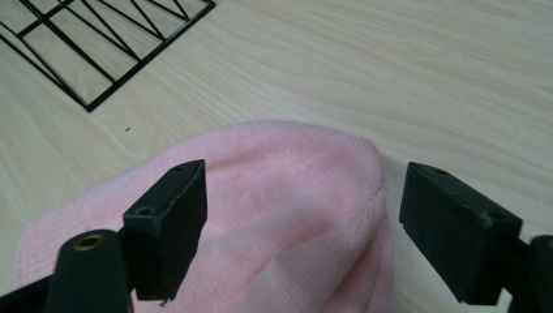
[request] Could you check which is nearer to the camera, the hat seen at (281, 215) or point (442, 155)?
[reply] The hat seen at (281, 215)
[request] Tell me how far it is between the hat seen at (281, 215) and point (331, 119). Use inches.
[reply] 3.4 inches
[request] Roughly how much farther back than point (174, 189) is point (372, 175)? Use inches.
[reply] 2.5 inches
[request] distance camera point (386, 235)
Use inches.
[reply] 5.6 inches
[request] Let me check the distance from point (377, 78) to point (442, 155). Use inches.
[reply] 2.8 inches
[request] which is nearer, point (331, 119) or point (298, 132)
[reply] Point (298, 132)
[request] How far do you reckon point (372, 175) is from point (298, 132)? Use inches.
[reply] 1.8 inches
[request] Depth to point (377, 78), please. Use inches.
[reply] 8.1 inches
